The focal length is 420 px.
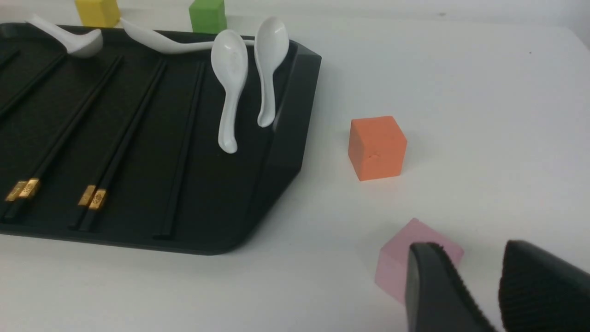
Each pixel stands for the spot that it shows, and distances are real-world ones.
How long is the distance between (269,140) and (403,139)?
0.399 ft

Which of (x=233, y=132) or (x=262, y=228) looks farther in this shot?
(x=233, y=132)

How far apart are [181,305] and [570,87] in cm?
43.2

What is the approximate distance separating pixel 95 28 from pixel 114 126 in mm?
210

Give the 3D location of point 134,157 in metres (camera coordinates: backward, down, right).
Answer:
(-0.367, -0.014, -0.148)

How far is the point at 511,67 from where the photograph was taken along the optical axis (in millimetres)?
473

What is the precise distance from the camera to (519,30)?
544 millimetres

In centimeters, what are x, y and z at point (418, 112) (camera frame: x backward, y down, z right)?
(-41.3, -6.1, 11.3)

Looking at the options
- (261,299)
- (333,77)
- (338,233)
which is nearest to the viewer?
(261,299)

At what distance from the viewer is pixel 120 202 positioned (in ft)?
1.075

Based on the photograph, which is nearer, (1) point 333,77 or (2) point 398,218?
(2) point 398,218

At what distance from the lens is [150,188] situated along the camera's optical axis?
13.27 inches

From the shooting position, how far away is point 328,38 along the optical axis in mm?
547

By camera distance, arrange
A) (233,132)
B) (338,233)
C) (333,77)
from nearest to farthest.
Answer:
1. (338,233)
2. (233,132)
3. (333,77)

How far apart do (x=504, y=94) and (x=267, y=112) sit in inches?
9.66

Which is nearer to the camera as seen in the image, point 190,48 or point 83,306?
point 83,306

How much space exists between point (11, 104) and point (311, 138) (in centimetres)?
30.6

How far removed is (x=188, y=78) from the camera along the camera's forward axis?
1.527ft

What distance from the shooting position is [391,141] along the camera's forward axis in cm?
32.4

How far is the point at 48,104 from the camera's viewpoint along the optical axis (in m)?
0.430

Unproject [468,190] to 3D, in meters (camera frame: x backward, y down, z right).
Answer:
(-0.330, 0.013, 0.129)

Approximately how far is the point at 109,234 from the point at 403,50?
38.8 cm

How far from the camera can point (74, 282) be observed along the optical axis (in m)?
0.282
